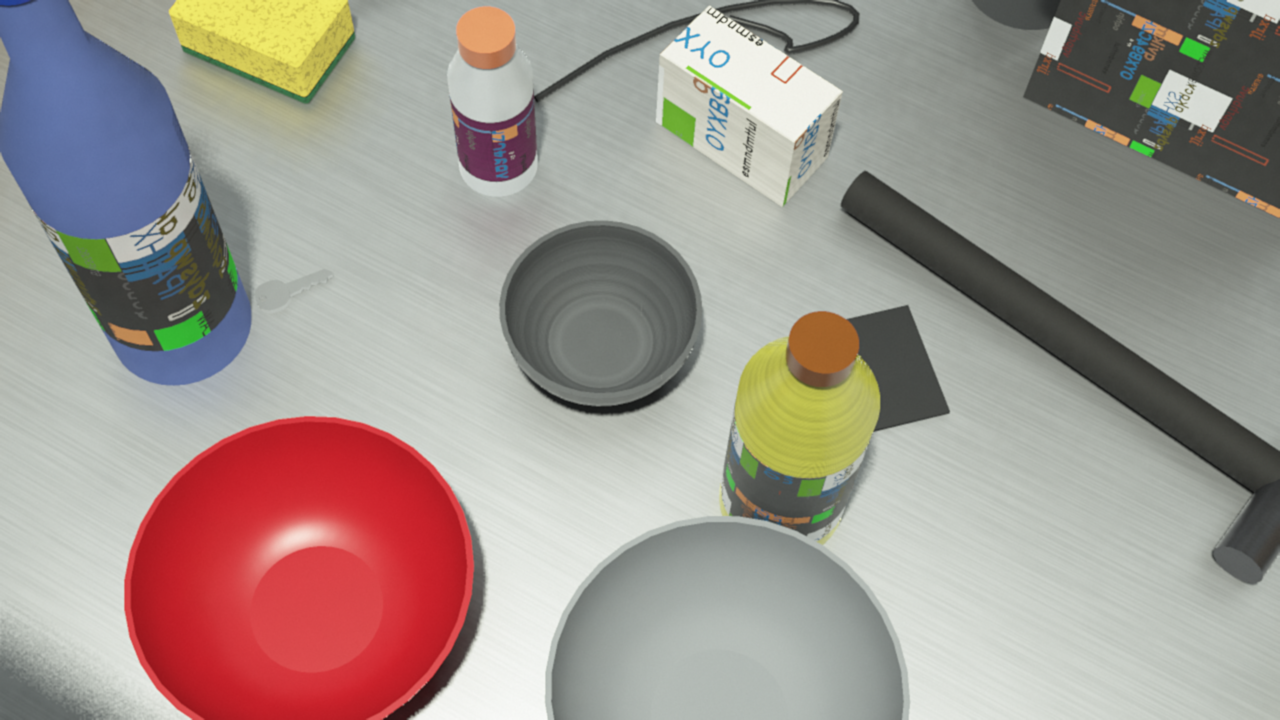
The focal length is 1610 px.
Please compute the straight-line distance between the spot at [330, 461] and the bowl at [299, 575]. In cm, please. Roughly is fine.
6

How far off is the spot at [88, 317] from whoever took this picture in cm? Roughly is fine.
88

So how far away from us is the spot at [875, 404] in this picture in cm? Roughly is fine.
72

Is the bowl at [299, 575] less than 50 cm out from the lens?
no

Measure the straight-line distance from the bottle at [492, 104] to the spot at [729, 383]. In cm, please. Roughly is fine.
19

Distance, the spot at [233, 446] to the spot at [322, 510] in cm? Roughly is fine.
6

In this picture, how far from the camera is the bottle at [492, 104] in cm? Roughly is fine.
84

